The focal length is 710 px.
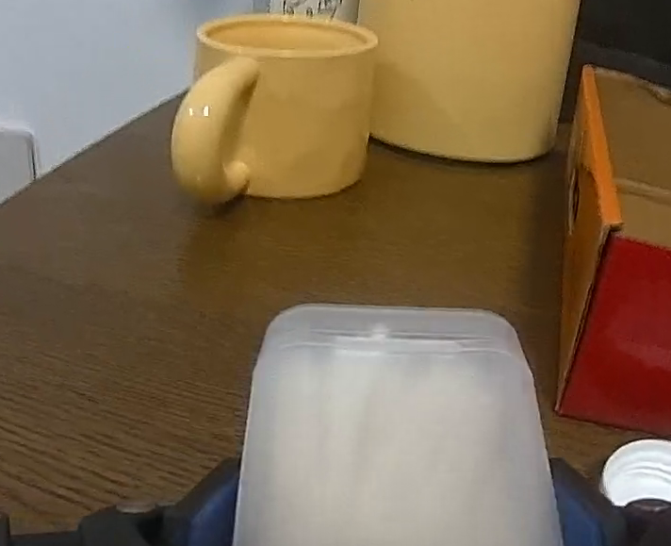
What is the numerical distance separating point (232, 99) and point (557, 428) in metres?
0.191

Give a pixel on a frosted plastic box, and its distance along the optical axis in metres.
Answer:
[397,473], 0.113 metres

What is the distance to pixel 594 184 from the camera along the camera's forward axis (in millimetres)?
227

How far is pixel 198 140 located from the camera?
293 mm

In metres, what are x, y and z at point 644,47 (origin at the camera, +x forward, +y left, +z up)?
(0.488, -0.236, 0.178)

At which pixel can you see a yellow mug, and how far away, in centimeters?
(279, 106), 32.9 centimeters

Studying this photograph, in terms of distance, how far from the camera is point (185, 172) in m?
0.301

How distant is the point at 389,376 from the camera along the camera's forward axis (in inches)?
5.04

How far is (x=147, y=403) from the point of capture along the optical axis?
223 millimetres

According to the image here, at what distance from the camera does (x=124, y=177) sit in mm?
371

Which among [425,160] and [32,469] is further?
[425,160]

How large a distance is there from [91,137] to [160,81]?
13.1cm

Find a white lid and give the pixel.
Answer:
[670,488]

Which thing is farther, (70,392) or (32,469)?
(70,392)

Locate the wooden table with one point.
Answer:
(24, 351)

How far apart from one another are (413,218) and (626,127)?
148 mm

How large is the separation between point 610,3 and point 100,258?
0.415m

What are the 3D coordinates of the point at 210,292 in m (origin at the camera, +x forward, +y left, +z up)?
(0.280, 0.050, -0.008)

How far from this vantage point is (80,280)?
11.11 inches

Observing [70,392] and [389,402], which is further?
[70,392]

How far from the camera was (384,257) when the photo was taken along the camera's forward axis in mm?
314
